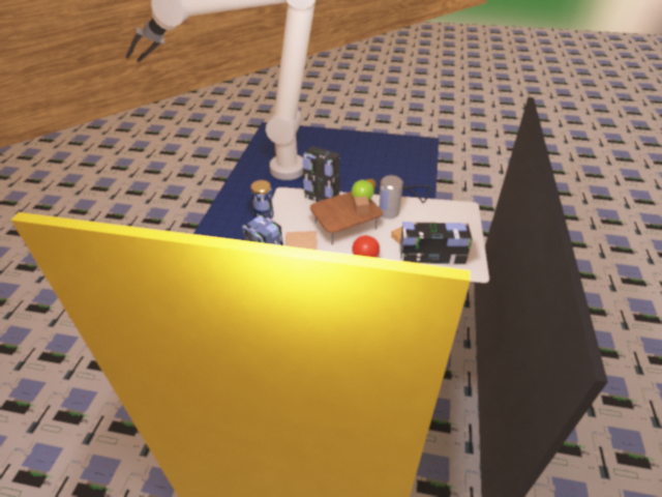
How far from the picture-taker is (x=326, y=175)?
143.8 centimetres

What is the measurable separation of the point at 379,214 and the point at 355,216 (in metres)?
0.070

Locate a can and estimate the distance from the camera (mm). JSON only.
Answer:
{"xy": [390, 197], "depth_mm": 1402}

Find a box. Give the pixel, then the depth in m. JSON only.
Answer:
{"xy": [434, 242], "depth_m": 1.266}

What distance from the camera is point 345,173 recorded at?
1.652 metres

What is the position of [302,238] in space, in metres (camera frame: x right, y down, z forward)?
(-0.081, -0.028, 1.354)

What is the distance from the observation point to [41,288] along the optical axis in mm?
2314

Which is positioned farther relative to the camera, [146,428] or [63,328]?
[63,328]

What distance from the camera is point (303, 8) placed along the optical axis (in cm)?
124.3

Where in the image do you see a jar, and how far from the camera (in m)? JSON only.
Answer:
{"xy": [262, 199], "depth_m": 1.396}

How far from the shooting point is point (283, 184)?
5.266 feet

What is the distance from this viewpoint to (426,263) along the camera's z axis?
1.320m

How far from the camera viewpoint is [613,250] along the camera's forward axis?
2.481 meters

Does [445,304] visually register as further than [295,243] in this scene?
No

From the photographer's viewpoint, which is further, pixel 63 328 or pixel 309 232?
pixel 63 328

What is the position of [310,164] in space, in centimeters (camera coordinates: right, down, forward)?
(-6.1, -25.6, 144.1)

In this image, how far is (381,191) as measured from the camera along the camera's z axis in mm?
1413

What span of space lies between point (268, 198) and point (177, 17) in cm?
55.0

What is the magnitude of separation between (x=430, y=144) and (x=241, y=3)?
2.779 ft

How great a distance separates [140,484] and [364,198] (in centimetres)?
125.2
